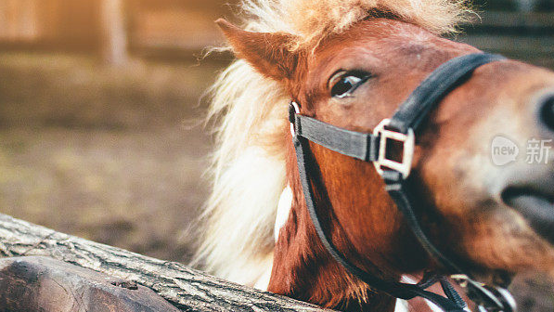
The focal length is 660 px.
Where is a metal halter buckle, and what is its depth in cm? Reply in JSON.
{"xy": [383, 149], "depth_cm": 65.2}
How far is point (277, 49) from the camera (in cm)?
84.2
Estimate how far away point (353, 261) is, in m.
0.766
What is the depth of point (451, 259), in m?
0.634
